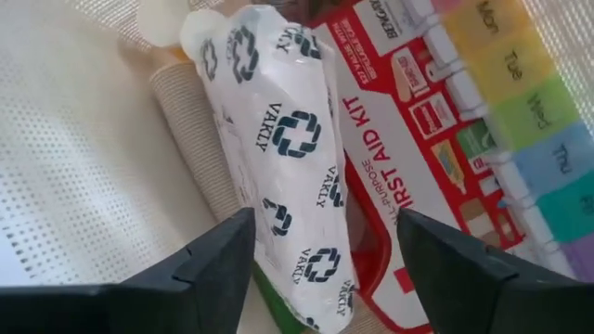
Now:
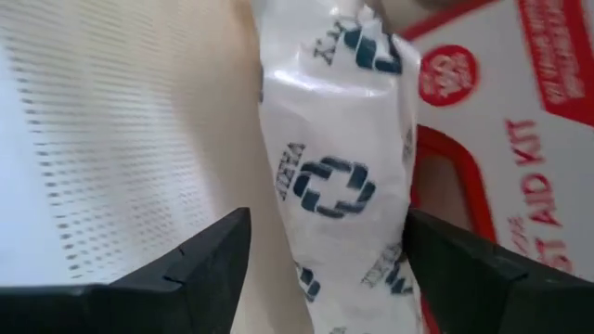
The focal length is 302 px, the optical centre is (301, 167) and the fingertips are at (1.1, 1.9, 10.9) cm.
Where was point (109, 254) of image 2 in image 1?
[59, 259]
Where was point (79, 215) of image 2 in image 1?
[24, 228]
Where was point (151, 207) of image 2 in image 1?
[86, 218]
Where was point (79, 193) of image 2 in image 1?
[19, 208]
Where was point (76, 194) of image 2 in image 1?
[16, 209]
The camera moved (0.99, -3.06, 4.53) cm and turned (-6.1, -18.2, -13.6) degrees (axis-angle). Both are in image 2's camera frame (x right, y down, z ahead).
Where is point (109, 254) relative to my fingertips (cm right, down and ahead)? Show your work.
Match in image 1: (59, 259)
Lens distortion: small
Corrected for the turn = (59, 259) rotated by (6.1, 18.2, 13.6) degrees = (182, 174)
Parallax in y = 174 - 254 = -80 px
Pixels from centre = 174 - 167 = 7 px
Depth = (focal length * move down - pixels from centre * move ahead) / parallax = (302 * (-3.06) - 7 * 4.53) / (-80) = (-924.12 - 31.71) / (-80) = -955.83 / (-80) = 11.9 cm
Right of the camera: about -7.7 cm
Down from the camera: about 3.5 cm
From the fingertips = (right, down, depth) - fingertips = (-7.7, 3.5, 11.9) - (1.1, 1.9, 10.9) = (-8.8, 1.6, 1.0) cm
Between the fingers? no
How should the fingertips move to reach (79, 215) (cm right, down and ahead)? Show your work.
Match in image 1: (24, 228)
Lens distortion: small
Corrected for the turn = (24, 228) rotated by (6.1, 18.2, 13.6) degrees = (163, 143)
Parallax in x = 163 - 79 = 84 px
Pixels from centre = 163 - 301 = -138 px
Depth = (focal length * move right - pixels from centre * move ahead) / parallax = (302 * 0.99 - (-138) * 4.53) / 84 = (298.98 - (-625.14)) / 84 = 924.12 / 84 = 11.0 cm
Right of the camera = (x - centre x) * depth / focal length = (79 - 301) * 11.0 / 302 = -8.1 cm
Down from the camera = (y - centre y) * depth / focal length = (215 - 167) * 11.0 / 302 = 1.7 cm
From the fingertips = (right, down, depth) - fingertips = (-8.1, 1.7, 11.0) - (1.1, 1.9, 10.9) = (-9.2, -0.2, 0.1) cm
Between the fingers? no
